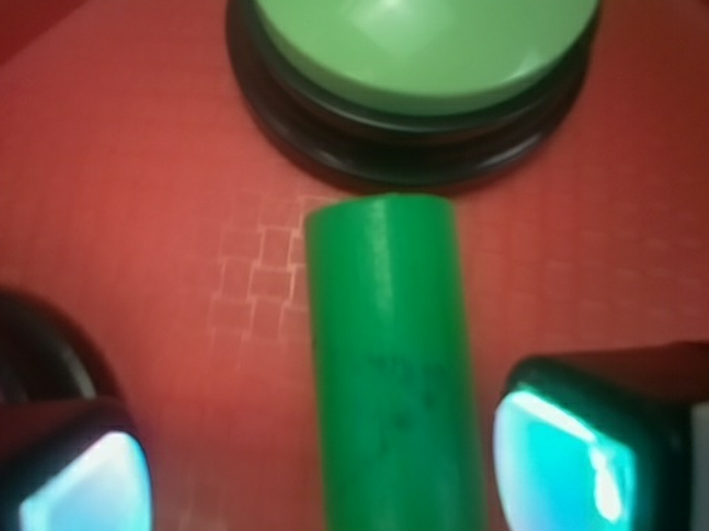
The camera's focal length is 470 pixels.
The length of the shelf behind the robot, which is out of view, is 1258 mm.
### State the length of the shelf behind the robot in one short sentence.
The shelf behind the robot is 1258 mm long.

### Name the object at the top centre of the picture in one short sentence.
It is a round push button with a black base.

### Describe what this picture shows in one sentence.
A green cylinder and a green button with a black base are on a red textured surface, with parts of a gripper visible at the lower edges.

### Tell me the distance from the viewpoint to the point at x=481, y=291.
Approximately 11.3 centimetres.

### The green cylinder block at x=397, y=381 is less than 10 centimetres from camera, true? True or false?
True.

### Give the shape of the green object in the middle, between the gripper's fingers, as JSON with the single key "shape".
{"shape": "cylinder"}

